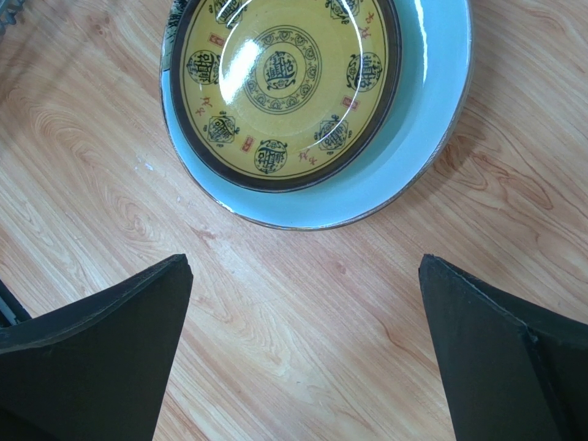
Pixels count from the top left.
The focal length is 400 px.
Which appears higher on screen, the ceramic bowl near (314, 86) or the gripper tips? the ceramic bowl near (314, 86)
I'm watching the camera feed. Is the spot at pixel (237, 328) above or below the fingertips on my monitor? below
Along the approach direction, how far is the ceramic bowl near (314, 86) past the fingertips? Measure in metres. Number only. 0.135
